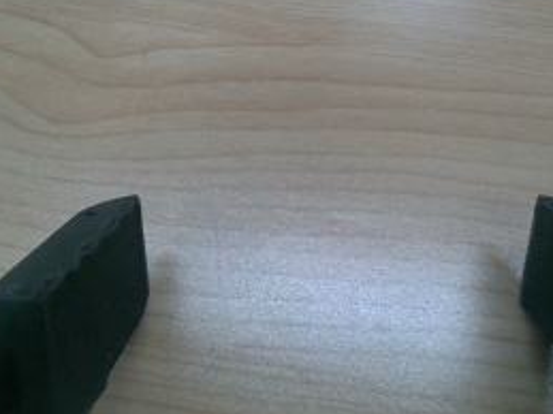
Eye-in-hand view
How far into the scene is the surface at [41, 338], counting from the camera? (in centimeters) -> Close to 6.1 centimeters.
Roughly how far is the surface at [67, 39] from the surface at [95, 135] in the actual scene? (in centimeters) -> About 3.9 centimeters.
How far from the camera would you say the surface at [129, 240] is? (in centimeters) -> Somewhere near 8.3 centimeters.
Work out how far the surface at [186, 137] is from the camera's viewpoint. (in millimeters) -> The surface at [186, 137] sits about 122 millimeters away.
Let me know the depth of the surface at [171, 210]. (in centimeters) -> That's 11.3 centimeters.
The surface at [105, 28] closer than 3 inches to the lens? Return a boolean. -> False
